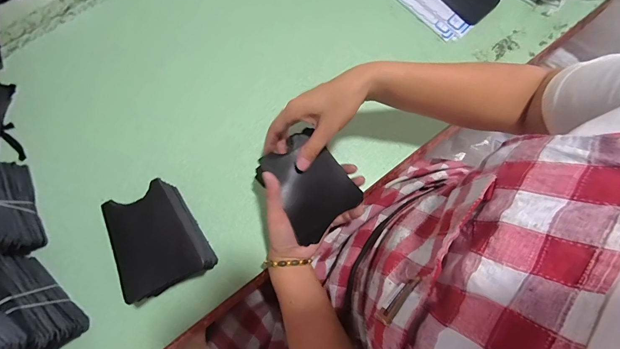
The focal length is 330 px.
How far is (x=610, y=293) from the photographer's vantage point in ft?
0.525

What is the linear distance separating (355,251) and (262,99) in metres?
0.264

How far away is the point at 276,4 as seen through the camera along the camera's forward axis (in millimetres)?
541

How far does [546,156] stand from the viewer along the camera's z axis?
22.5cm

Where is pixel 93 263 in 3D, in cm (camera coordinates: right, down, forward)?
(-29.3, 12.2, 43.5)

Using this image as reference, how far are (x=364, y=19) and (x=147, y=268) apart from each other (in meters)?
0.494

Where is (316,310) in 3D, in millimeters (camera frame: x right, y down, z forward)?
(7, 160, 378)

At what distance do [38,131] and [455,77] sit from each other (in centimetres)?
58.0

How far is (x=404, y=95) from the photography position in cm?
36.5

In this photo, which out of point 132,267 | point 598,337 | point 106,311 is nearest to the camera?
point 598,337

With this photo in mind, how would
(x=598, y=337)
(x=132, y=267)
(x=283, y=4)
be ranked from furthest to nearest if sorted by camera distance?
(x=283, y=4) → (x=132, y=267) → (x=598, y=337)

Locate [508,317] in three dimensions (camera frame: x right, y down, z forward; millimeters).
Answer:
(110, 80, 181)

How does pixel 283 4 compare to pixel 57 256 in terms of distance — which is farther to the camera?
pixel 283 4

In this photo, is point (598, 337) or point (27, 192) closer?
point (598, 337)

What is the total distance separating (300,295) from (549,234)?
0.265 meters

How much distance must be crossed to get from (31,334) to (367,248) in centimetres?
38.8

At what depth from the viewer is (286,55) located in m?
0.524

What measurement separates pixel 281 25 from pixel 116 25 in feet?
0.884

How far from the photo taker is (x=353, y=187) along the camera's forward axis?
425 millimetres

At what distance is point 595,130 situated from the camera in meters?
0.231

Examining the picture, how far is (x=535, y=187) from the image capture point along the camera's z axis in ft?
0.709

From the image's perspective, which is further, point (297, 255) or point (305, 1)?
point (305, 1)

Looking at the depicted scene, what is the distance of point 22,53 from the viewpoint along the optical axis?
502mm
